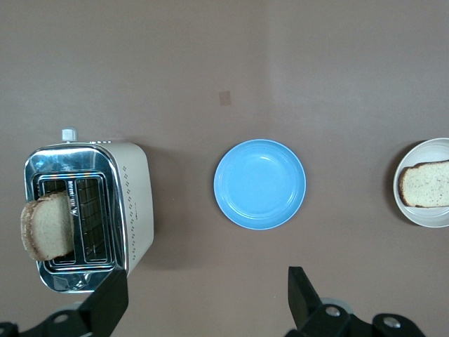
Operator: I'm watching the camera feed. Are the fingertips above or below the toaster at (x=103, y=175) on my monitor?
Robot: In the photo, the fingertips are below the toaster at (x=103, y=175).
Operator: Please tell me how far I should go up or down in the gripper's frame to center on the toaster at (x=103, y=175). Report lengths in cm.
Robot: In the gripper's own frame, the vertical correction needed to align with the toaster at (x=103, y=175) is 3 cm up.
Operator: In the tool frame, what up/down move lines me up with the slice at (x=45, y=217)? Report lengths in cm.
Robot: The gripper's vertical error to the slice at (x=45, y=217), expressed in its own frame, is 3 cm down.
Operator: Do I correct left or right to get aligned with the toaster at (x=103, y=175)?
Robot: In this image, the toaster at (x=103, y=175) sits on the gripper's left.
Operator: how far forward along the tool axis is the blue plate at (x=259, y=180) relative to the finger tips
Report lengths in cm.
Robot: The axial distance from the jaws to the blue plate at (x=259, y=180) is 44 cm.
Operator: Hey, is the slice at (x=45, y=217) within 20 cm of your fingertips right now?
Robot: No.
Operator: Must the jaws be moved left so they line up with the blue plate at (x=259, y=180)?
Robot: No.
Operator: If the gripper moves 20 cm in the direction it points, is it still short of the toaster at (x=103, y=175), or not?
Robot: Yes.
